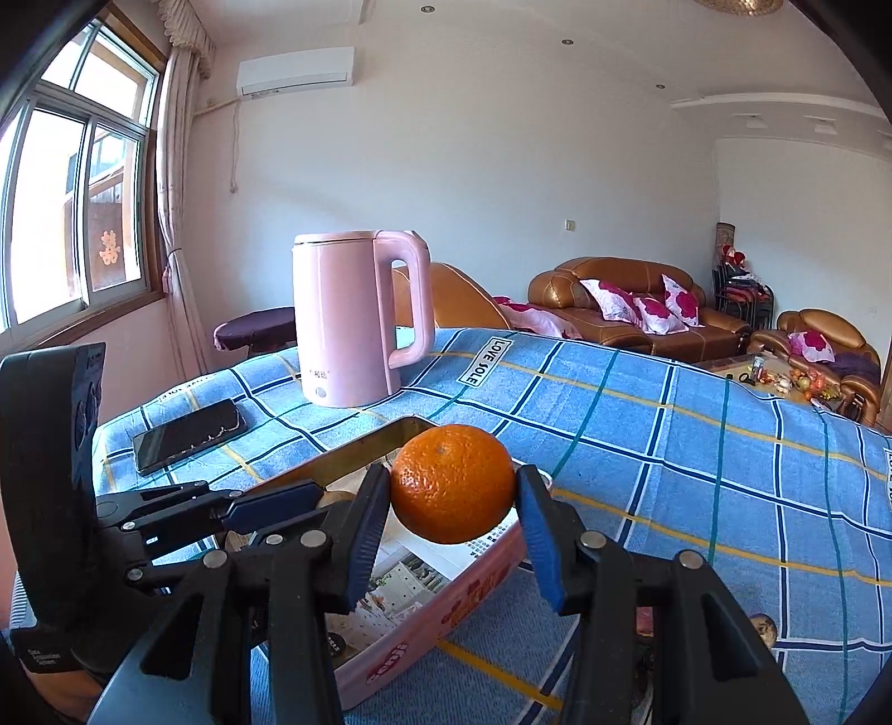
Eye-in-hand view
Input: Which way along the image's horizontal axis does the orange at (453, 474) need to go to meet the blue checked cloth at (667, 457)? Reply with left or right.
Output: right
Input: Robot gripper fingers open to 20 millimeters: is the orange at (453, 474) narrow enough to fit between them?
Output: nope
Input: So to get the blue checked cloth at (667, 457) to the orange at (453, 474), are we moving it closer to the camera or farther from the camera?
Output: closer
